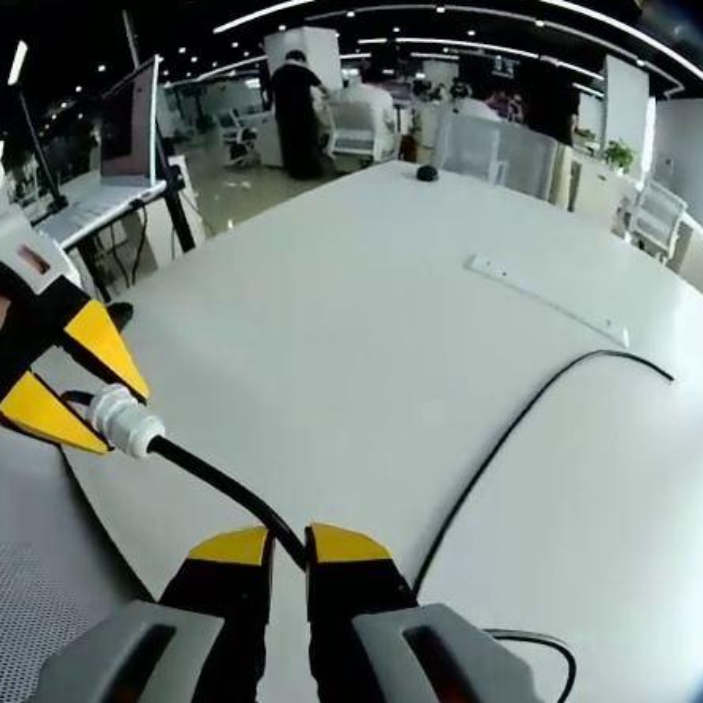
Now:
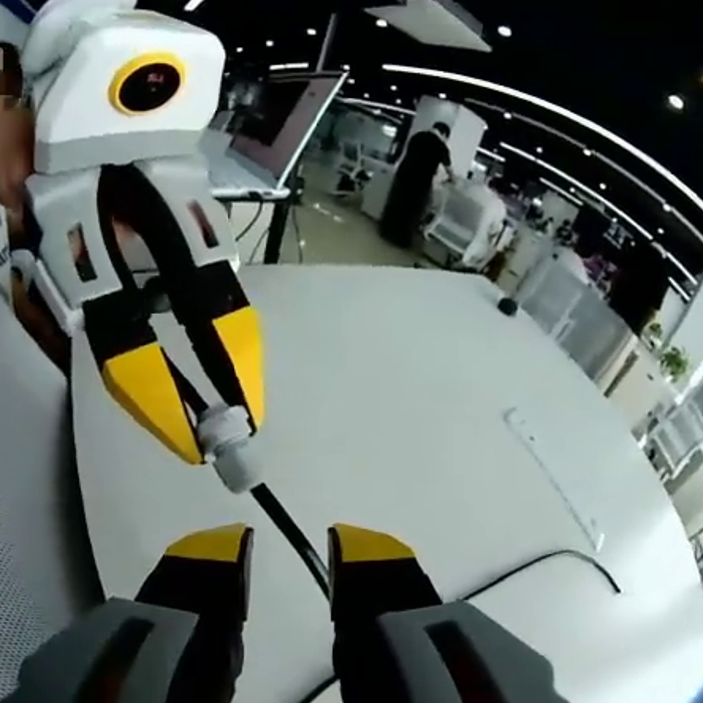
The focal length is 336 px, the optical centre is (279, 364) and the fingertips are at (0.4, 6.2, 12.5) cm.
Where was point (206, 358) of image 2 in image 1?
[83, 359]
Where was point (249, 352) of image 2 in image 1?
[106, 336]
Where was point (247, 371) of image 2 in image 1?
[110, 351]
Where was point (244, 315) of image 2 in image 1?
[90, 309]
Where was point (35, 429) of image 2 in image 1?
[48, 502]
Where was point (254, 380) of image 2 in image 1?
[119, 356]
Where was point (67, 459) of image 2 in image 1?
[86, 514]
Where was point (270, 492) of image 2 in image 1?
[172, 443]
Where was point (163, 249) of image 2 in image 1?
[17, 297]
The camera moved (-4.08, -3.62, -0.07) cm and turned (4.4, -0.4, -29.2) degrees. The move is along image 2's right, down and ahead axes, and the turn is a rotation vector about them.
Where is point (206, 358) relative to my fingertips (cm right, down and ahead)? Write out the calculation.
In image 1: (83, 359)
Lens distortion: too large to triangulate
Depth ≈ 13.6 cm
Right of the camera = (x - centre x) · depth / focal length = (206 - 279) · 13.6 / 336 = -3.0 cm
Down from the camera = (y - centre y) · depth / focal length = (358 - 364) · 13.6 / 336 = -0.2 cm
Offset = (right, down, depth) - fingertips = (-3.0, -0.2, 13.6) - (0.4, 6.2, 12.5) = (-3.4, -6.4, 1.1) cm
Between the fingers? no
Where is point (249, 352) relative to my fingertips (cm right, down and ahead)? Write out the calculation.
In image 1: (106, 336)
Lens distortion: too large to triangulate
Depth ≈ 13.2 cm
Right of the camera = (x - centre x) · depth / focal length = (249 - 279) · 13.2 / 336 = -1.2 cm
Down from the camera = (y - centre y) · depth / focal length = (352 - 364) · 13.2 / 336 = -0.5 cm
Offset = (right, down, depth) - fingertips = (-1.2, -0.5, 13.2) - (0.4, 6.2, 12.5) = (-1.6, -6.7, 0.7) cm
Between the fingers? no
